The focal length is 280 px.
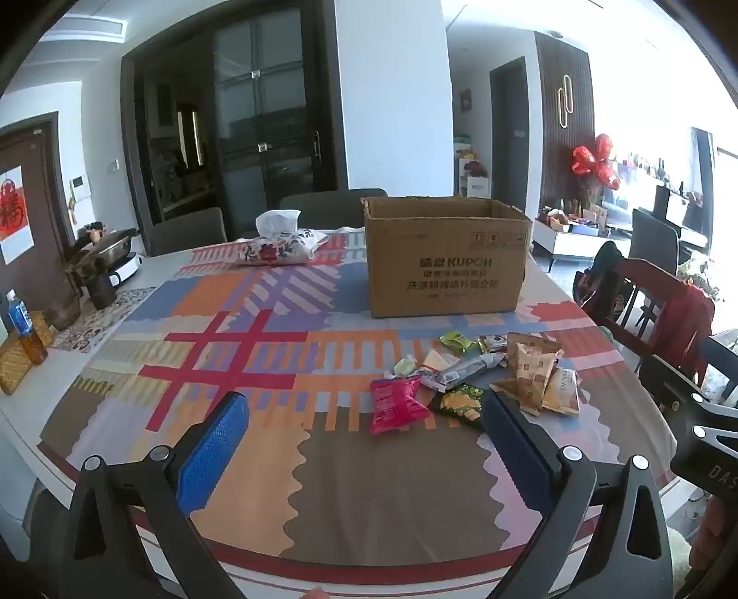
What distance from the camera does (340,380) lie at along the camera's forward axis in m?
0.32

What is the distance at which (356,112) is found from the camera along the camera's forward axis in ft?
3.97

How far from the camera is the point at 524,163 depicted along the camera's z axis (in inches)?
89.74

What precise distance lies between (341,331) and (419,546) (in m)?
0.29

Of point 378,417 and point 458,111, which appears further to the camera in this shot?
point 458,111

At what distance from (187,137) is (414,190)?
3.25m

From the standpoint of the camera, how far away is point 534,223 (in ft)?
7.16

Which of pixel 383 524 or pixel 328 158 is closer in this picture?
pixel 383 524

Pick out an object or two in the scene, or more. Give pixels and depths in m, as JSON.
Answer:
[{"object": "tablecloth", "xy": [231, 350], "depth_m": 0.369}]

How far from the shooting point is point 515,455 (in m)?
0.07

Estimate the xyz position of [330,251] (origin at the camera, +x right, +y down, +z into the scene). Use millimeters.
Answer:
(-85, -148, 663)

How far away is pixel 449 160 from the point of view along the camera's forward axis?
135.2cm

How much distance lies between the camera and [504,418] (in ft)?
0.28

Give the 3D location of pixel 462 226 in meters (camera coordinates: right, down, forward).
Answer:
(0.121, -0.109, 0.328)

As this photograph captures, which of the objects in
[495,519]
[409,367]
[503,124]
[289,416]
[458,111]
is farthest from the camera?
[458,111]

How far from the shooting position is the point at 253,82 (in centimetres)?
114.9

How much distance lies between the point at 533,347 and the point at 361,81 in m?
1.51

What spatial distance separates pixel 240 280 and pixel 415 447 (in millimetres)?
497
